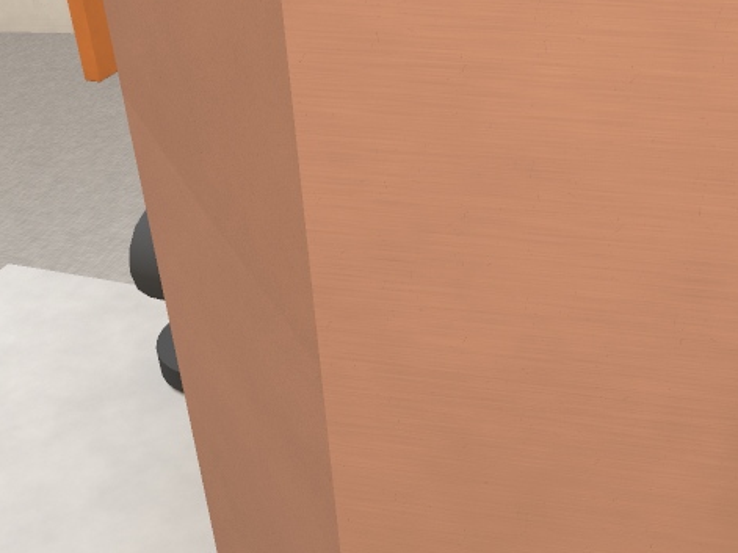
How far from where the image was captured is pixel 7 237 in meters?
2.69

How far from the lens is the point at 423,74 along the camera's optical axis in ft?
1.10

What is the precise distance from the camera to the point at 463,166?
351mm

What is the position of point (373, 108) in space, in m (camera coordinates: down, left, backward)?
(-0.060, -0.002, -0.349)

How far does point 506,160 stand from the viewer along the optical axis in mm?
345

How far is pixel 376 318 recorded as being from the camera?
39.9 centimetres

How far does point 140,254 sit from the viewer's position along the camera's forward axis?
94.5 cm

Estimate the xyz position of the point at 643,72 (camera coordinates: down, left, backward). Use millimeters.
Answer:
(-68, -91, -314)

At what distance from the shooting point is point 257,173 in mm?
419

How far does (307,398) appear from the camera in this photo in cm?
46.5

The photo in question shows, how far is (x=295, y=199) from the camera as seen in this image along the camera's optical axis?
1.310 feet
